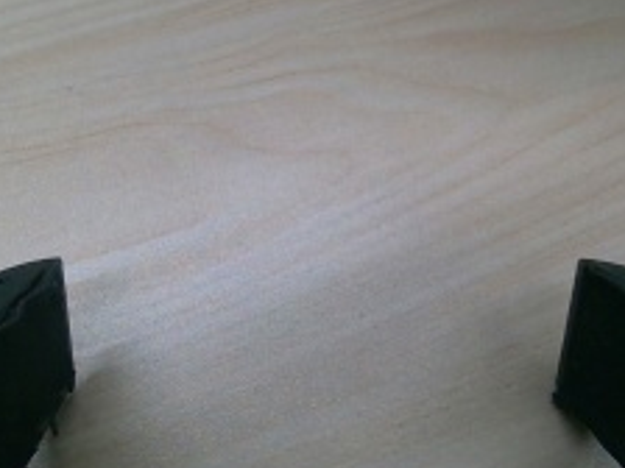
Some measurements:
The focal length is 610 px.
**Depth estimate for the surface at [297, 93], please. Round it.**
approximately 14cm

**I'd like the distance from the camera to the surface at [378, 57]. Round it.**
approximately 14cm

**Is the surface at [179, 107] or is the surface at [539, 366] the farther one from the camera?**
the surface at [179, 107]

